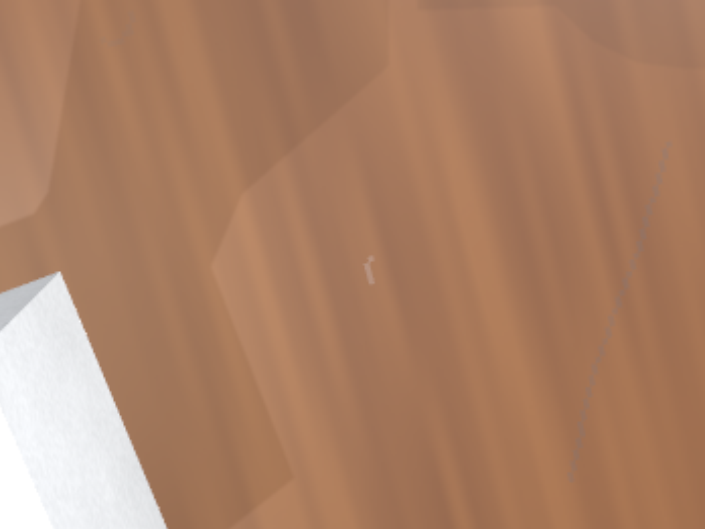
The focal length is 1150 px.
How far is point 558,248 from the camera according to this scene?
0.455 ft

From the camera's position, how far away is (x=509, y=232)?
13.8cm

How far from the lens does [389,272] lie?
139mm

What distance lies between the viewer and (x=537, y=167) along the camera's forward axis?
0.137m
